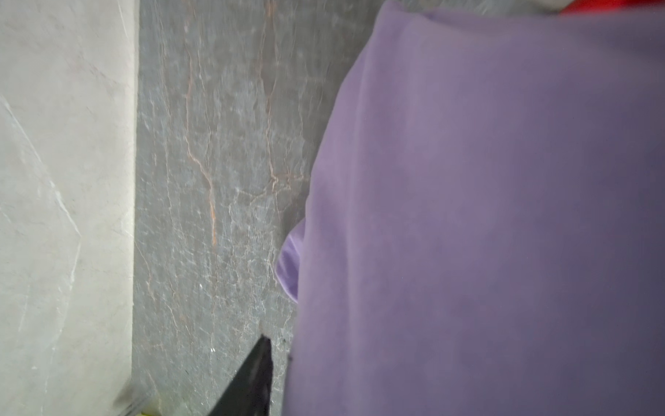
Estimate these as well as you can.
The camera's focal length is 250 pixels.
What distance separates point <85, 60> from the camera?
9.9 inches from the camera.
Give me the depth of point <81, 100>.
I'd say 10.4 inches.
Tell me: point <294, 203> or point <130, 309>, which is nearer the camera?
It's point <294, 203>.
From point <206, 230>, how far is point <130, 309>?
It comes to 16.0 inches.
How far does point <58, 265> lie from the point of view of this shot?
13.3 inches or so.
